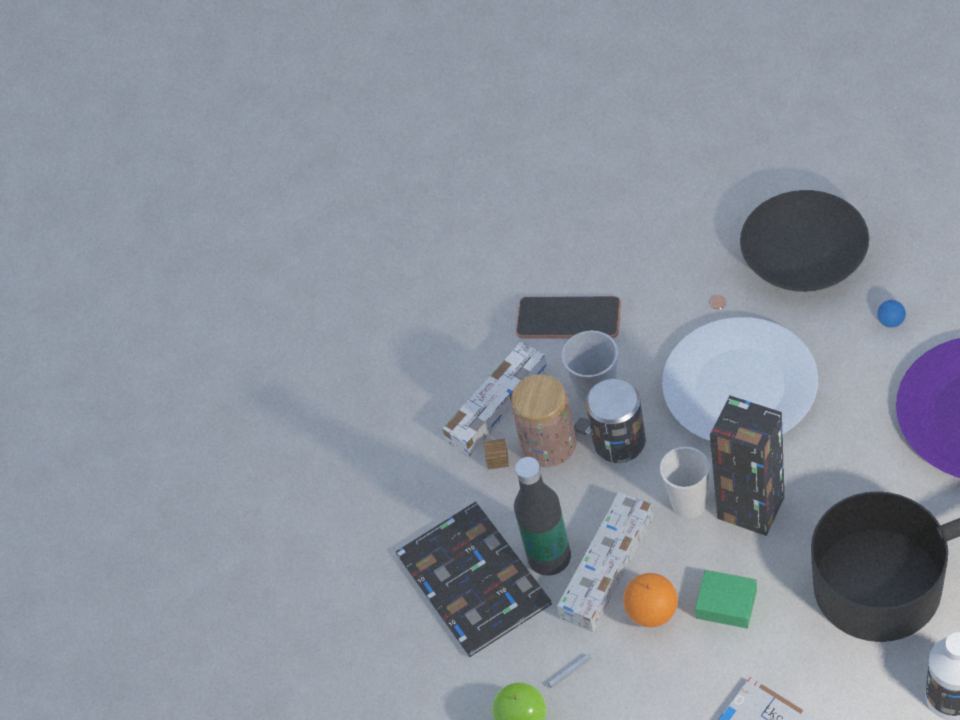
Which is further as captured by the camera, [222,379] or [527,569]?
[222,379]

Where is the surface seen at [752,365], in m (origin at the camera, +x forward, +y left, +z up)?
(2.620, -0.388, -0.008)

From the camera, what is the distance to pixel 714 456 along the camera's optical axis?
2357mm

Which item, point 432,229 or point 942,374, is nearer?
point 942,374

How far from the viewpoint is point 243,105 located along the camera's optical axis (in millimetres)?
3075

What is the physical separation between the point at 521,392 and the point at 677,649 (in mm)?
404

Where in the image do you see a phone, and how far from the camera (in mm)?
(567,316), 2713 mm

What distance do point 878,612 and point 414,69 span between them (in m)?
1.27

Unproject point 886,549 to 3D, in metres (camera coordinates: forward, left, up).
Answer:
(2.422, -0.535, -0.249)

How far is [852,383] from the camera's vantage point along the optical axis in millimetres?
2582

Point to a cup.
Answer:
(686, 480)

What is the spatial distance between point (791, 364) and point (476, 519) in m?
0.50

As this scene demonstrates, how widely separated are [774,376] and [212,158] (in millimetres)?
1013

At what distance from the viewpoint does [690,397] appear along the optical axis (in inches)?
102.36

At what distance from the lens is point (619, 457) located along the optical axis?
254.7 cm

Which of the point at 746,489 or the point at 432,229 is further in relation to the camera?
the point at 432,229

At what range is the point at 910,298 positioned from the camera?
2649mm

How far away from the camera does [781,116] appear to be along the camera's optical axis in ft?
9.46

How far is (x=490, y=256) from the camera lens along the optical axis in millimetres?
2810
